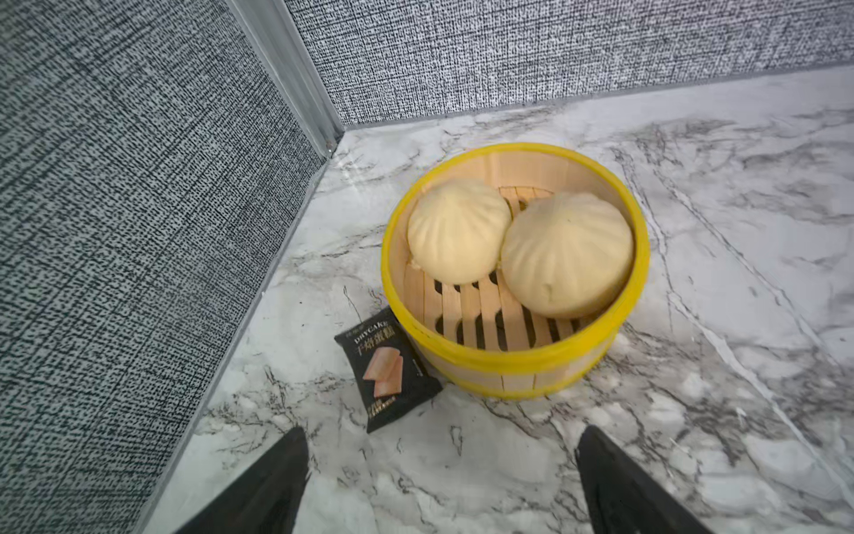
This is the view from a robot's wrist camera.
Prompt: From the tips of the fingers, how far forward along the approach axis is the yellow basket at (508, 365)?
A. 9.9 cm
B. 5.0 cm
C. 2.6 cm
D. 19.3 cm
Response: B. 5.0 cm

Prompt: How far are the tips of the gripper jaws from the packet at (388, 370)?
A. 5.5 cm
B. 2.6 cm
C. 11.6 cm
Response: C. 11.6 cm

Prompt: How much do the fingers need to go left or right to get in line with the yellow basket at (508, 365)?
A. 3.6 cm right
B. 3.6 cm left
Response: A. 3.6 cm right

